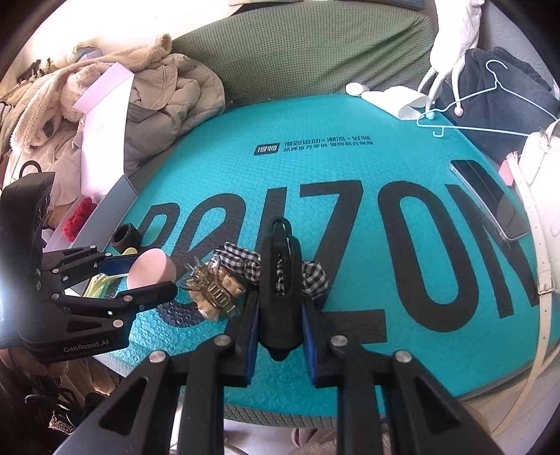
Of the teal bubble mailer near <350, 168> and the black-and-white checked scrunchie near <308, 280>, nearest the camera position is the black-and-white checked scrunchie.
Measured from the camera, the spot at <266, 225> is 0.22 metres away.
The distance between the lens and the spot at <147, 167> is 0.44 metres.
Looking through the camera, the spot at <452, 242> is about 0.16 metres away.
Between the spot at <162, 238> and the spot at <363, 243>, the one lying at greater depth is the spot at <162, 238>.
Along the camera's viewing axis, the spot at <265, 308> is 0.11 metres out.
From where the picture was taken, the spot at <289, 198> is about 0.24 metres away.
